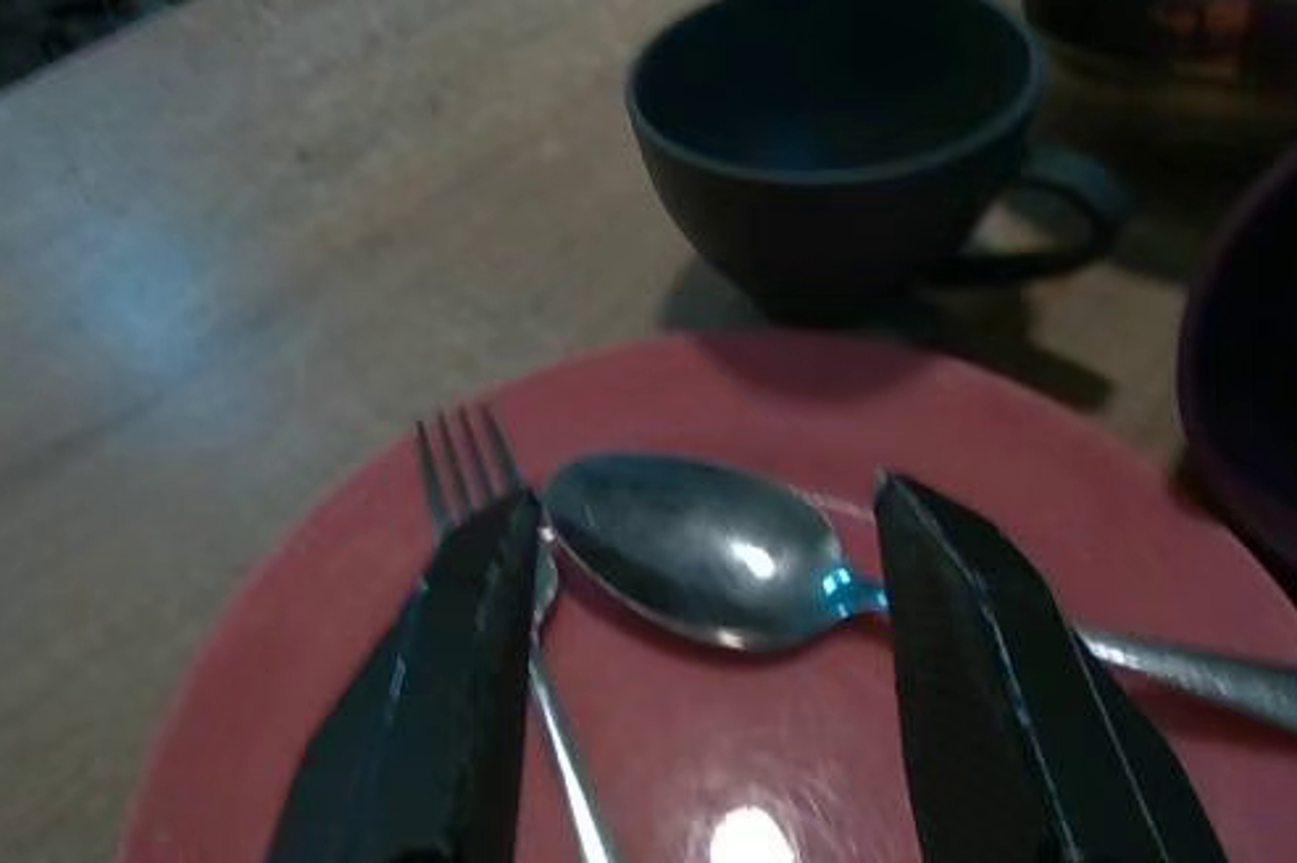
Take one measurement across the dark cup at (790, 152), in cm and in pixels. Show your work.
Real span ≈ 8.8 cm
Edges: (653, 180), (1037, 103)
Span in pixels = √((1037 − 653)² + (180 − 103)²) = 392 px
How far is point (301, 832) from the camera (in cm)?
6.5
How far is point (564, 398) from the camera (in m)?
0.266
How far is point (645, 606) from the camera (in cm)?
22.1
